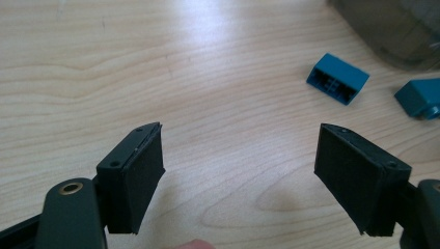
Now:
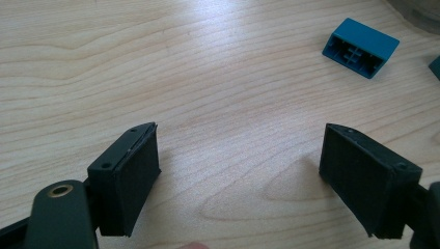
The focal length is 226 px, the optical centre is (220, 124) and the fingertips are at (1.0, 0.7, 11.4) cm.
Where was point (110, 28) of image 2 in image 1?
[118, 52]
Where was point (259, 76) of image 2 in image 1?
[252, 100]
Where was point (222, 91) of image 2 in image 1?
[219, 113]
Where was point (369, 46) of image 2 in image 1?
[345, 78]
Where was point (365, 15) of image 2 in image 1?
[342, 49]
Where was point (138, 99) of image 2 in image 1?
[144, 118]
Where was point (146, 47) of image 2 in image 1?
[151, 70]
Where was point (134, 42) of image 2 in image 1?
[140, 65]
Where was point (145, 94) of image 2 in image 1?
[150, 114]
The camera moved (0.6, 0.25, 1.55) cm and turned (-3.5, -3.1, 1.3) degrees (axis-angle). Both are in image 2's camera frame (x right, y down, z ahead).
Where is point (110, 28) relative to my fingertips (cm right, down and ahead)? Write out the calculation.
In image 1: (118, 52)
Lens distortion: small
Corrected for the turn = (118, 52) rotated by (3.5, 3.1, -1.3) degrees = (129, 41)
Disparity in x = 129 - 110 = 19 px
Pixels from centre = 129 - 220 = -91 px
Depth = (focal length * move right - pixels from centre * move ahead) / disparity = (226 * 0.6 - (-91) * 1.55) / 19 = (135.6 - (-141.05)) / 19 = 276.65 / 19 = 14.6 cm
Right of the camera = (x - centre x) * depth / focal length = (110 - 220) * 14.6 / 226 = -7.1 cm
Down from the camera = (y - centre y) * depth / focal length = (28 - 124) * 14.6 / 226 = -6.2 cm
Offset = (right, down, depth) - fingertips = (-7.1, -6.2, 14.6) - (1.0, 0.7, 11.4) = (-8.1, -6.9, 3.2) cm
If I closed now, would that point be between the fingertips? no
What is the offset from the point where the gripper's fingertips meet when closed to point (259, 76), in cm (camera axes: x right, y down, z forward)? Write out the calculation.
In image 1: (252, 100)
Lens distortion: small
Corrected for the turn = (252, 100) rotated by (3.5, 3.1, -1.3) degrees = (264, 85)
Disparity in y = 85 - 76 = 9 px, too small to triangulate
Depth ≈ 13.0 cm
Right of the camera = (x - centre x) * depth / focal length = (259 - 220) * 13.0 / 226 = 2.2 cm
Down from the camera = (y - centre y) * depth / focal length = (76 - 124) * 13.0 / 226 = -2.8 cm
Offset = (right, down, depth) - fingertips = (2.2, -2.8, 13.0) - (1.0, 0.7, 11.4) = (1.2, -3.5, 1.6) cm
If I closed now, would that point be between the fingertips? no
